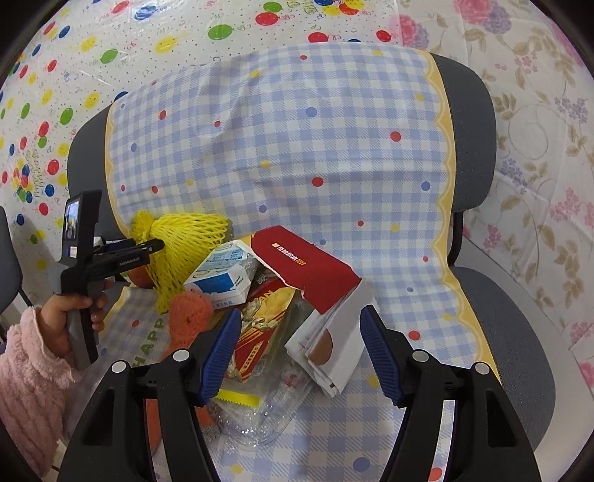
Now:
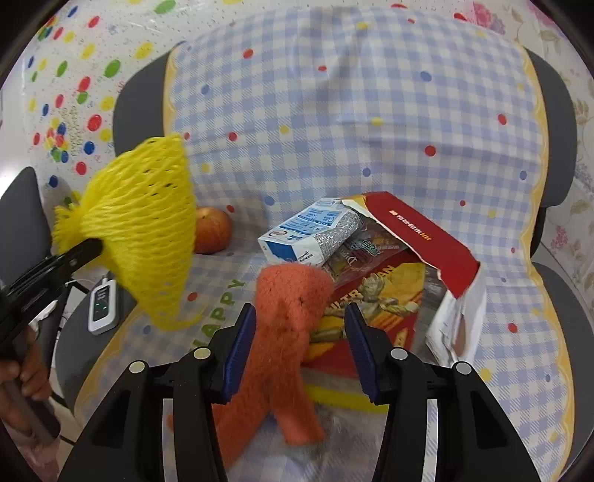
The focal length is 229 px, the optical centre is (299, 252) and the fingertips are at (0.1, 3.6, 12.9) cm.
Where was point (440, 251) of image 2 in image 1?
[310, 274]
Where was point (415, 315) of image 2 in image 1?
[272, 330]
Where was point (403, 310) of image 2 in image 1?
[265, 326]
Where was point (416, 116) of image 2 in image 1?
[301, 152]
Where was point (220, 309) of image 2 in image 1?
[154, 332]
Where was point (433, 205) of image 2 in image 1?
[330, 229]
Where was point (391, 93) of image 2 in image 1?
[277, 135]
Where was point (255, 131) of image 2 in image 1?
[169, 185]
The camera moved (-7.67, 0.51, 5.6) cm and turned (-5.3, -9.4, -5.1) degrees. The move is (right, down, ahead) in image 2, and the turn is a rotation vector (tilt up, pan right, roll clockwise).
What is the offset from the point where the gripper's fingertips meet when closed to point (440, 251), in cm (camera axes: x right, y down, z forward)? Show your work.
In image 1: (310, 274)
Lens distortion: too large to triangulate
Depth by eye ≈ 18.6 cm
Right of the camera ≈ 13.3 cm
Down from the camera ≈ -0.1 cm
Offset = (right, down, depth) - fingertips = (13.3, -0.1, 18.6) - (0.1, 3.6, 12.9) = (13.2, -3.7, 5.7) cm
Would the fingertips close on that exact spot? no
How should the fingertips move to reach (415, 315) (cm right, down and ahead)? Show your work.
In image 1: (272, 330)
Lens distortion: too large to triangulate
Depth by eye ≈ 13.9 cm
Right of the camera ≈ 8.0 cm
Down from the camera ≈ 4.3 cm
Offset = (right, down, depth) - fingertips = (8.0, 4.3, 13.9) - (0.1, 3.6, 12.9) = (7.9, 0.7, 1.0) cm
Would the fingertips close on that exact spot? no
